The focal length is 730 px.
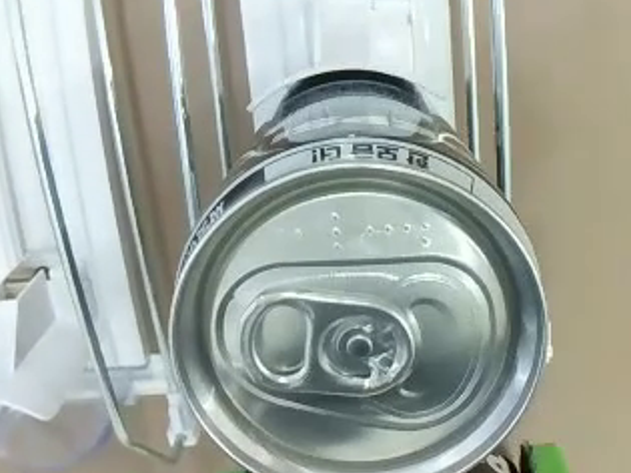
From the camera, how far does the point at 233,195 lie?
100 millimetres

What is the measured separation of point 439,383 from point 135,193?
0.559 feet

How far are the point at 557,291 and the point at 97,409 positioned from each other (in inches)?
7.28

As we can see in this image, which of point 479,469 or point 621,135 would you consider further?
point 621,135

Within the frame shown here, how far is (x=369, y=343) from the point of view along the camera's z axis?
0.10 metres

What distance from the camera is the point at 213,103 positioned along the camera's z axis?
235mm

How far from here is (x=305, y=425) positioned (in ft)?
0.34

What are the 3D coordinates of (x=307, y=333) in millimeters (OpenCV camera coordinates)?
(-1, 14, 102)

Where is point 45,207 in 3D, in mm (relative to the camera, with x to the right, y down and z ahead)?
(-96, -11, 247)

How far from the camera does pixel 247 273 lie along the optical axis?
0.10 meters

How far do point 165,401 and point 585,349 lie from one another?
0.16 m

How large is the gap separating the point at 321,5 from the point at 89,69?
81 millimetres

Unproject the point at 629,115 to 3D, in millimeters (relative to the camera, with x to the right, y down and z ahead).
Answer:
(108, -43, 234)

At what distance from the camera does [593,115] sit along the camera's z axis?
235 millimetres

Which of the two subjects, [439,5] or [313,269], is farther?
[439,5]

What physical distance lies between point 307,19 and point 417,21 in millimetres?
34

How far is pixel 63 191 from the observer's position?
24.5cm

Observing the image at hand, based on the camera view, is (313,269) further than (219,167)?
No

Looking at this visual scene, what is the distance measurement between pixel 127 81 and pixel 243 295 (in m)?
0.15

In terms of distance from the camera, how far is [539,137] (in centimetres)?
23.8

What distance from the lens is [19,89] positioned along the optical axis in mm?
234

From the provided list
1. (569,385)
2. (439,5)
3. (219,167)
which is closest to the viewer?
(439,5)

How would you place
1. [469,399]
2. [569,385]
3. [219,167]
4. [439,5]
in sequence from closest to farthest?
[469,399] → [439,5] → [219,167] → [569,385]
